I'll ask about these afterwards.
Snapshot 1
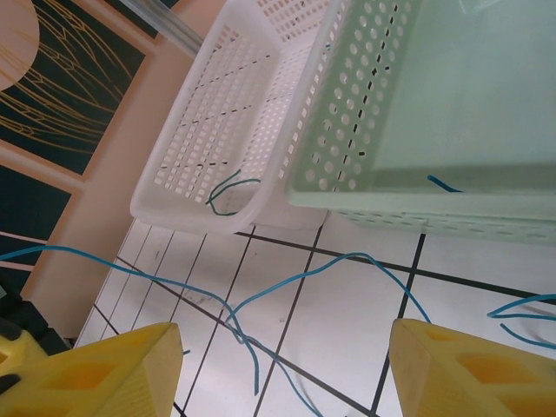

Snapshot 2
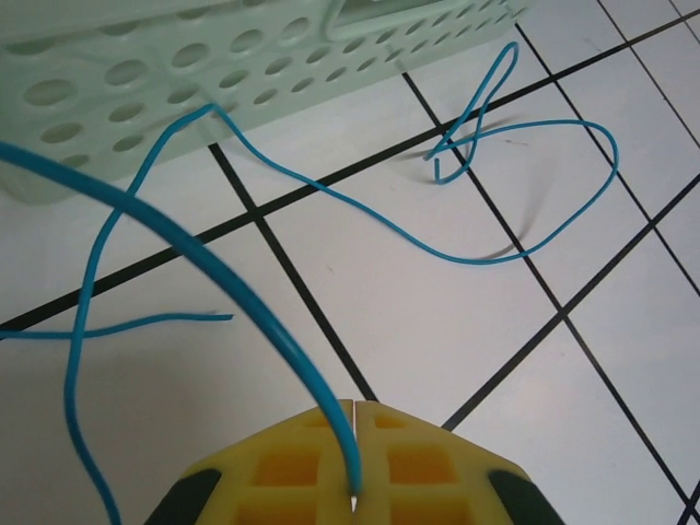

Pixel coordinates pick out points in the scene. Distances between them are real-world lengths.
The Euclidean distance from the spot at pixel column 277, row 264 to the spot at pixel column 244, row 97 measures 54 millimeters.
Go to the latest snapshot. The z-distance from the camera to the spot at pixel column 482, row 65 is 224 millimeters.
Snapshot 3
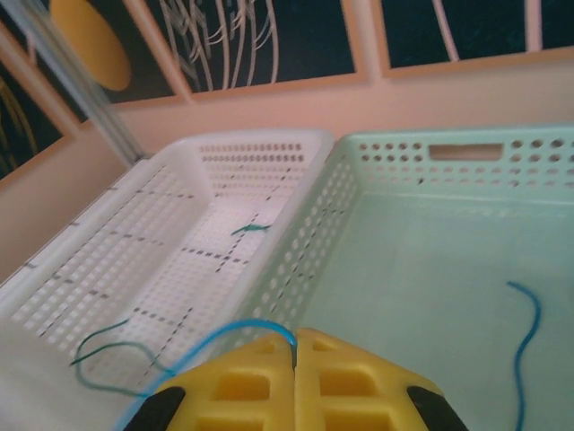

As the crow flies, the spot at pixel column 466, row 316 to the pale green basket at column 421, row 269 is 60 millimeters.
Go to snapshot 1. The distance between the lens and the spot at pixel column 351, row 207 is 201 millimeters.
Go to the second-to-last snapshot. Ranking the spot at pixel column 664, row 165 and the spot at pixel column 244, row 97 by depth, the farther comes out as the spot at pixel column 664, row 165.
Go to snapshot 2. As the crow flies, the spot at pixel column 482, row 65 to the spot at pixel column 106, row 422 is 227 millimeters.
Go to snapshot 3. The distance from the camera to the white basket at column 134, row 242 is 461 millimeters.
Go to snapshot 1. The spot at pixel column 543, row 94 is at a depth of 228 millimeters.
